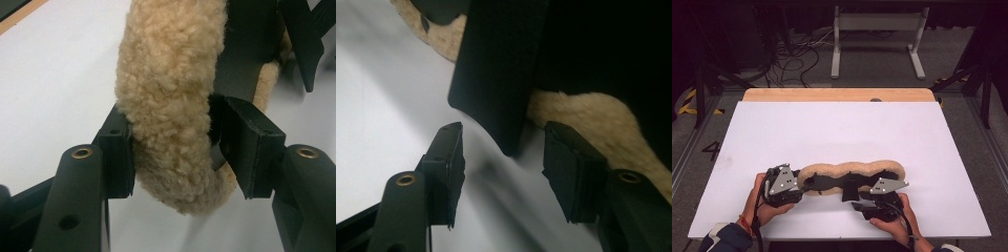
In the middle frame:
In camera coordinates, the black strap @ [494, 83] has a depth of 102 mm.
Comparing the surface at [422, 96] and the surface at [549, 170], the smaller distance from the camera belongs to the surface at [549, 170].
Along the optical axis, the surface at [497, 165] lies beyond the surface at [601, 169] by 46 mm.
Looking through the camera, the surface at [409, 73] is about 154 mm away.
